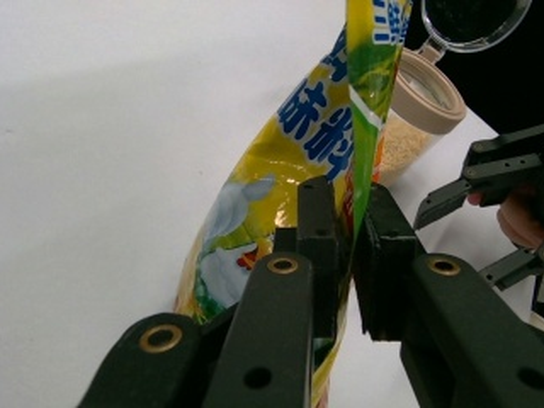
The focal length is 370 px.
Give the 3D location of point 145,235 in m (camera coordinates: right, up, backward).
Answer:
(-0.068, -0.017, -0.208)

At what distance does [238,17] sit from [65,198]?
0.274 metres

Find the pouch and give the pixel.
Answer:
(300,143)

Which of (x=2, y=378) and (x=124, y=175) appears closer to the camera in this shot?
(x=2, y=378)

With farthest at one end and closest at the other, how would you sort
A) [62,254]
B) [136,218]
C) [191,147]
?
[191,147]
[136,218]
[62,254]

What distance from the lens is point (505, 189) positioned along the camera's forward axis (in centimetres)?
24.5

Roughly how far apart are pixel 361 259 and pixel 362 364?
160 mm

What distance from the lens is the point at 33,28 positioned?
0.854 feet

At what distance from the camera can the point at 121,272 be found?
191 mm

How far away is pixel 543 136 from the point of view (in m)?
0.221

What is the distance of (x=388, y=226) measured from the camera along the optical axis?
0.081 metres

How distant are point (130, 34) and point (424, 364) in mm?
315

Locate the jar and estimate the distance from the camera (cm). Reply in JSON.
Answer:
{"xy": [422, 106], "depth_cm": 24.1}

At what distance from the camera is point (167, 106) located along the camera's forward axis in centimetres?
27.2

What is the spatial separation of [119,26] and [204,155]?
135 mm

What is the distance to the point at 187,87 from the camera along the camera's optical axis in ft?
0.956

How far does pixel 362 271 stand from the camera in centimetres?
8.5

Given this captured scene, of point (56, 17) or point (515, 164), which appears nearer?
point (515, 164)

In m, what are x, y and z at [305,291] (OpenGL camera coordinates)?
(0.006, -0.016, -0.066)
